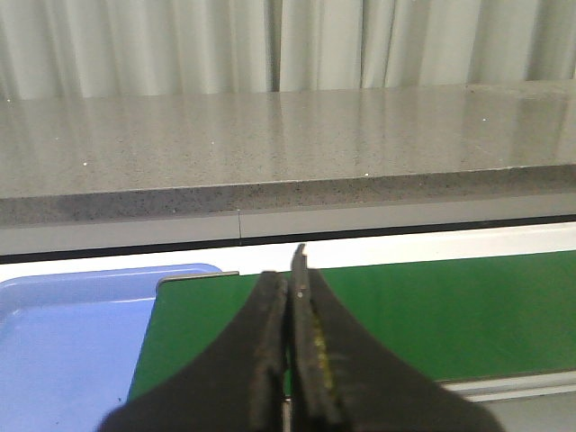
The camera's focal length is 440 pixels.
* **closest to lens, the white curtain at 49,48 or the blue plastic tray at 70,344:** blue plastic tray
